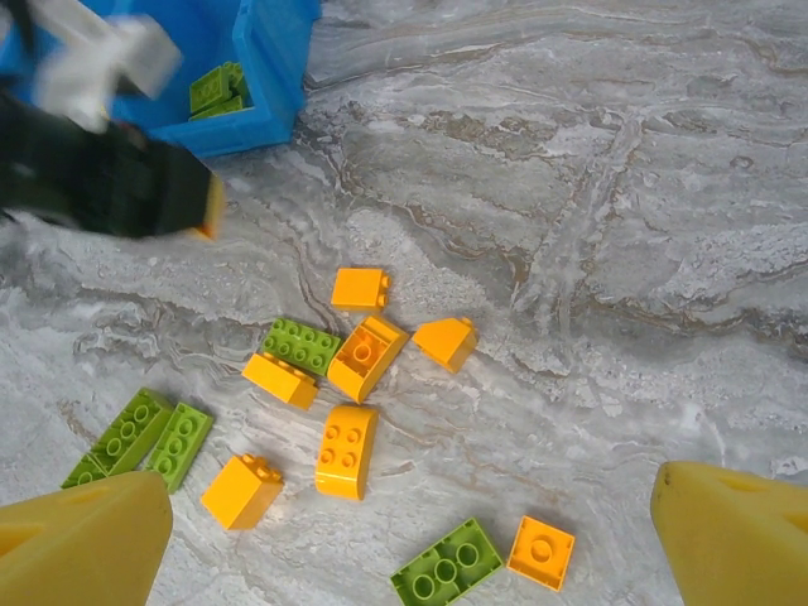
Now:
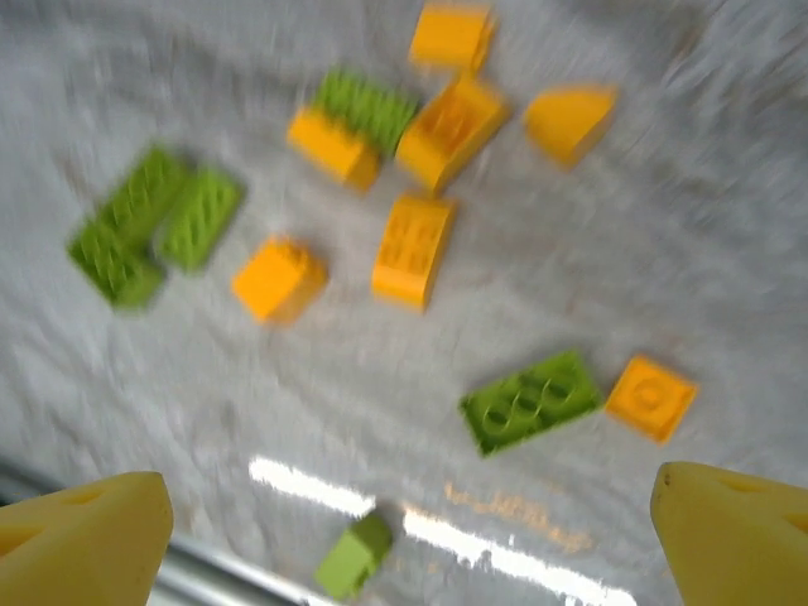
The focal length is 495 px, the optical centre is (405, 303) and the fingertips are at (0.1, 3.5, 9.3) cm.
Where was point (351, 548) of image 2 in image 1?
out of view
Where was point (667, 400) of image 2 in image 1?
[555, 551]
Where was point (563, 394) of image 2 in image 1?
[473, 557]
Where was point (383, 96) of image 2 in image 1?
[315, 335]
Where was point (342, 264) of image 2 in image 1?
[293, 469]
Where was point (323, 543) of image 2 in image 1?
out of view
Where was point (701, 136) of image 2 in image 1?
[542, 339]
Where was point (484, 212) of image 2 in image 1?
[398, 412]
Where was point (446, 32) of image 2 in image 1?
[355, 285]
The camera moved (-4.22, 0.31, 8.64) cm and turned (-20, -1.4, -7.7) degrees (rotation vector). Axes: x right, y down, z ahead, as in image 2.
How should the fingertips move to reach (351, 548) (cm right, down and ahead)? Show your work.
In image 1: out of view, so can't triangulate
Depth ~ 24.6 cm
Right of the camera = (x - centre x) * depth / focal length = (351 - 405) * 24.6 / 495 = -2.7 cm
Down from the camera = (y - centre y) * depth / focal length = (548 - 303) * 24.6 / 495 = 12.2 cm
Offset = (right, down, depth) - fingertips = (-2.7, 12.2, 24.6) - (0.1, 3.5, 9.3) = (-2.8, 8.7, 15.3) cm
If I closed now, would that point be between the fingertips? no
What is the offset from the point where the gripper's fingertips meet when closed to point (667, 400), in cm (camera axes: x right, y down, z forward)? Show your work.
In image 1: (555, 551)
Lens distortion: small
Corrected for the turn = (555, 551) rotated by (20, 1.4, 7.7) degrees = (531, 378)
Parallax in x = 531 - 667 = -136 px
Pixels from centre = 531 - 405 = 126 px
Depth = (focal length * move right - pixels from centre * move ahead) / parallax = (495 * (-4.22) - 126 * 8.64) / (-136) = (-2088.9 - 1088.64) / (-136) = -3177.54 / (-136) = 23.4 cm
Right of the camera = (x - centre x) * depth / focal length = (667 - 405) * 23.4 / 495 = 12.4 cm
Down from the camera = (y - centre y) * depth / focal length = (400 - 303) * 23.4 / 495 = 4.6 cm
Offset = (right, down, depth) - fingertips = (12.4, 4.6, 23.4) - (0.1, 3.5, 9.3) = (12.3, 1.1, 14.1) cm
If I closed now, would that point be between the fingertips? no
